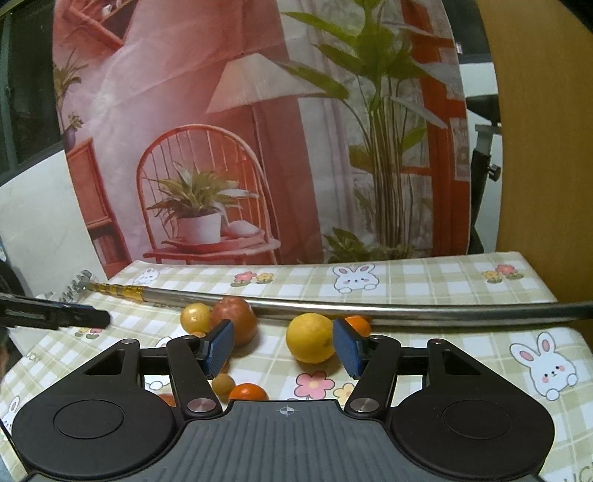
**Checking: how far is the spot at pixel (411, 44) from my camera right now?
[a] 73.7 in
[b] 16.7 in
[c] 8.0 in
[d] 35.1 in**
b

**From the camera, how far is the spot at pixel (462, 212)?
[a] 40.3 in
[b] 72.1 in
[c] 22.5 in**
c

**Which is the far one, the spot at pixel (152, 319) or the spot at pixel (417, 168)?
[a] the spot at pixel (417, 168)
[b] the spot at pixel (152, 319)**
a

**which one is more distant the spot at pixel (141, 199) or the spot at pixel (387, 50)
[a] the spot at pixel (141, 199)
[b] the spot at pixel (387, 50)**
a

**From the camera, how far is the spot at pixel (106, 201)?
[a] 30.8 in
[b] 8.0 in
[c] 15.7 in**
a

**Estimate how far the spot at pixel (106, 201) lies from the spot at pixel (417, 168) in the physical scene.
[a] 8.0 in
[b] 36.7 in
[c] 17.1 in**
b

